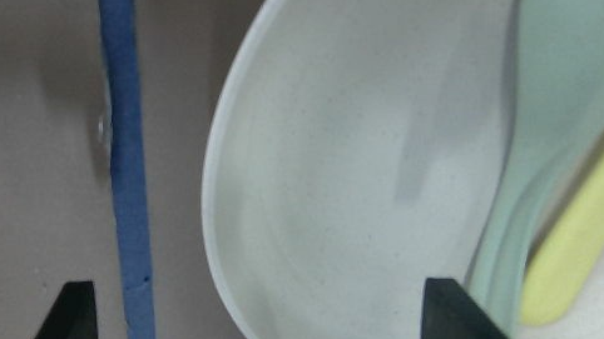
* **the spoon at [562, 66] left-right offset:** 8 cm right
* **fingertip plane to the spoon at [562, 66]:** 2 cm
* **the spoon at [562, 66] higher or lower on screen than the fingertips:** higher
